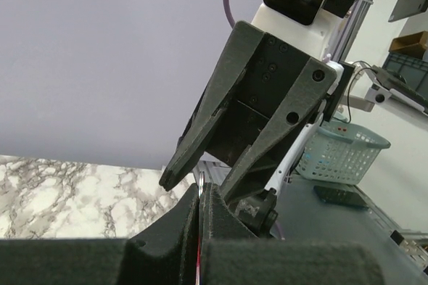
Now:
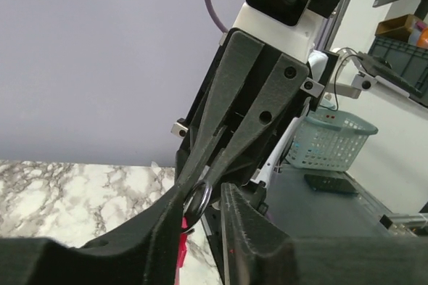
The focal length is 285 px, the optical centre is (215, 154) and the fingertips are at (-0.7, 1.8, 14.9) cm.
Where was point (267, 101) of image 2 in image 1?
[294, 103]
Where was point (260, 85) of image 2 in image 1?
[285, 86]
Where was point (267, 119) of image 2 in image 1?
[294, 120]
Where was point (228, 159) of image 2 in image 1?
[254, 156]
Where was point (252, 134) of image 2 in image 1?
[278, 133]
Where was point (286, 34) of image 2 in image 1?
[302, 33]
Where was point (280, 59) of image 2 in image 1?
[308, 62]
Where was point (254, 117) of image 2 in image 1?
[281, 118]
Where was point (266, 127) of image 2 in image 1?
[293, 128]
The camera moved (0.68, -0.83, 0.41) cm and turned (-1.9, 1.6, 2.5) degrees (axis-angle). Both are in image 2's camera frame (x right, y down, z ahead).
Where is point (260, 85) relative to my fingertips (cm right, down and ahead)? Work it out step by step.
Match in image 1: (285, 86)
Lens distortion: too large to triangulate
Depth by eye: about 18.6 cm
Right of the camera = (x - centre x) * depth / focal length = (260 - 215) * 18.6 / 285 = 2.9 cm
Down from the camera = (y - centre y) * depth / focal length = (85 - 154) * 18.6 / 285 = -4.5 cm
Offset = (right, down, depth) - fingertips = (2.9, -4.5, 18.6) - (-0.7, 1.8, 14.9) = (3.6, -6.3, 3.7) cm
Would closing now pinch that exact spot? no
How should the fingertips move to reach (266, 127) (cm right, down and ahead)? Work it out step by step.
Match in image 1: (293, 128)
Lens distortion: too large to triangulate
Depth by eye: about 18.0 cm
Right of the camera = (x - centre x) * depth / focal length = (266 - 215) * 18.0 / 285 = 3.2 cm
Down from the camera = (y - centre y) * depth / focal length = (127 - 154) * 18.0 / 285 = -1.7 cm
Offset = (right, down, depth) - fingertips = (3.2, -1.7, 18.0) - (-0.7, 1.8, 14.9) = (3.9, -3.5, 3.1) cm
Would closing now pinch that exact spot? no
